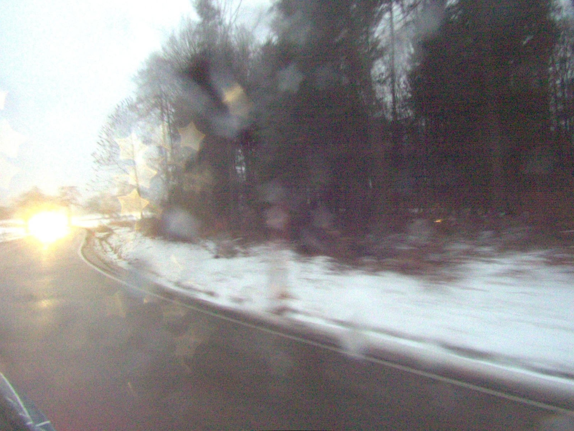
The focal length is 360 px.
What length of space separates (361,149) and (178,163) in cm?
2217

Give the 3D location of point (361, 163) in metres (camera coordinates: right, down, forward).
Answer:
(2.74, -1.83, 13.06)

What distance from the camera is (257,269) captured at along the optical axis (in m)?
11.2

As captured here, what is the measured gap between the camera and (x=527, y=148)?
2334cm

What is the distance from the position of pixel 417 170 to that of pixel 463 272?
52.4ft

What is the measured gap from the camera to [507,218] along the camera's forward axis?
1405 cm

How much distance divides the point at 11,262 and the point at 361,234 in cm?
1334

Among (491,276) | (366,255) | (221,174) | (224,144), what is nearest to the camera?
(491,276)

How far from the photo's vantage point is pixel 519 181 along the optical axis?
2173 centimetres

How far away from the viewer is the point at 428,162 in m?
35.8

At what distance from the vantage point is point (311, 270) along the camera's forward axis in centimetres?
1025

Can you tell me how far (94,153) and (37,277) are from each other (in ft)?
91.1

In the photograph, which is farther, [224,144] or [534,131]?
[224,144]

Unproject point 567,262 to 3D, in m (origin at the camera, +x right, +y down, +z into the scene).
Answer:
(6.83, 1.11, 8.50)

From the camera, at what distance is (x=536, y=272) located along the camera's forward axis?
8505 mm

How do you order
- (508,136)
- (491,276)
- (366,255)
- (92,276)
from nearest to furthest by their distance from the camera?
(491,276) < (92,276) < (366,255) < (508,136)

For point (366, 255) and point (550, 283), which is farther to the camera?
point (366, 255)

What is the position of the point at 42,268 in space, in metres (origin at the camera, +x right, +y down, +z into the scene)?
(-8.24, 1.74, 12.31)

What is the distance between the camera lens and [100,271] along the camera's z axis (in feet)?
38.5

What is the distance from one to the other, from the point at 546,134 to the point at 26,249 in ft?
93.2

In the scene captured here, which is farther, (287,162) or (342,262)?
(287,162)

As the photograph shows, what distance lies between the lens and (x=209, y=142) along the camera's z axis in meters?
23.4

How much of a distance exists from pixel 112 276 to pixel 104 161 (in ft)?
84.1
